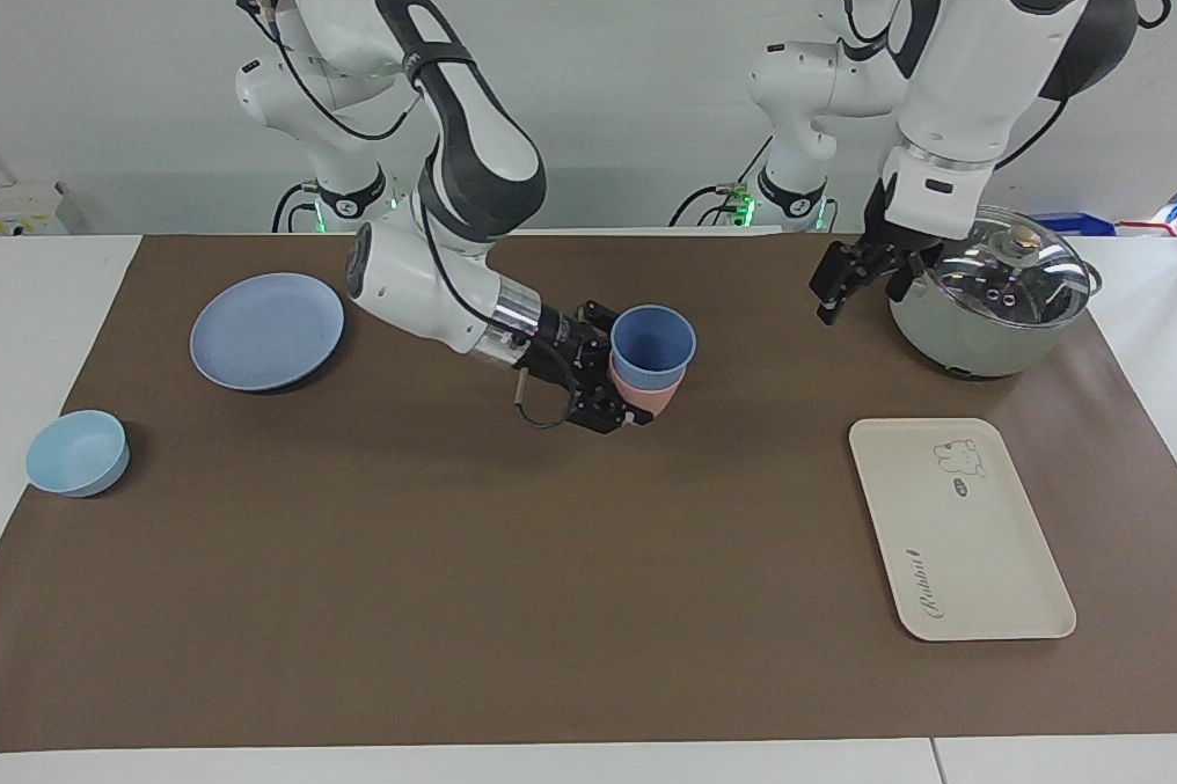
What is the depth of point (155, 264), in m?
1.19
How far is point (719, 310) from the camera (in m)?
1.15
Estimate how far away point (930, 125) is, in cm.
56.2
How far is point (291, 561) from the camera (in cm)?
89.7
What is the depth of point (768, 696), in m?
0.81
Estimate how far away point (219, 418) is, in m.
1.01
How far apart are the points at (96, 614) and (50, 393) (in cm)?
36.9
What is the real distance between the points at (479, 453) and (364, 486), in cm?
16.0
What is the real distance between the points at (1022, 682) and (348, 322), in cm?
101.9
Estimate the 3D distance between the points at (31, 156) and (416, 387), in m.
1.45
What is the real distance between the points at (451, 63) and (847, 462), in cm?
72.1
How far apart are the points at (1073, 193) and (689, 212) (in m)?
1.33
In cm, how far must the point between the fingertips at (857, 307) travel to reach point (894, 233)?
13.1
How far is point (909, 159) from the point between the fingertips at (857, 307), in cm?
20.6
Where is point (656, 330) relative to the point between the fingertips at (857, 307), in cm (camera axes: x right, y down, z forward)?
-21.4, 2.4, 0.4
